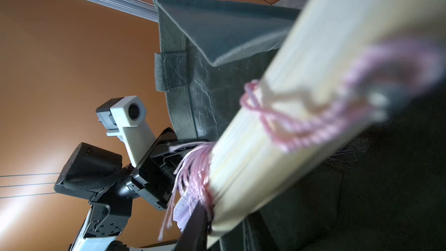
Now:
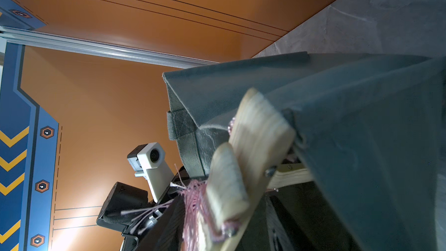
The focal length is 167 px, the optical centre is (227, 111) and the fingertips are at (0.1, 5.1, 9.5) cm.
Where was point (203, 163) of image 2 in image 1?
[196, 123]
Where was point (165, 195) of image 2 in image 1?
[147, 160]
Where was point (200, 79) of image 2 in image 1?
[203, 12]
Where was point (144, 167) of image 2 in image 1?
[120, 124]
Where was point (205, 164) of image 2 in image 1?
[199, 125]
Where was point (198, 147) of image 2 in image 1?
[191, 103]
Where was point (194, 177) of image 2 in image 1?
[183, 139]
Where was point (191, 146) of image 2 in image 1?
[183, 103]
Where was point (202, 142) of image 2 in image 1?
[197, 99]
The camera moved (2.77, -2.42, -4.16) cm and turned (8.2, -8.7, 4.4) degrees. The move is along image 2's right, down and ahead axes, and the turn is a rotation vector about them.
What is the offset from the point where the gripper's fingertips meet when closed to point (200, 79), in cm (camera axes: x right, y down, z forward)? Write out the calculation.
In image 1: (203, 12)
Lens distortion: small, but non-square pixels can throw off triangulation
Estimated depth ≈ 21.3 cm
Right of the camera ≈ -3.4 cm
Down from the camera ≈ -3.9 cm
Offset = (right, down, depth) - fingertips = (-3.4, -3.9, 21.3) - (0.1, 5.1, 9.5) = (-3.5, -9.0, 11.8) cm
Between the fingers? no
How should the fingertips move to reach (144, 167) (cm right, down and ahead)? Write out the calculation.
In image 1: (120, 124)
Lens distortion: small, but non-square pixels can throw off triangulation
Estimated depth ≈ 26.2 cm
Right of the camera ≈ -12.9 cm
Down from the camera ≈ 8.1 cm
Offset = (right, down, depth) - fingertips = (-12.9, 8.1, 26.2) - (0.1, 5.1, 9.5) = (-13.0, 3.0, 16.7) cm
Between the fingers? no
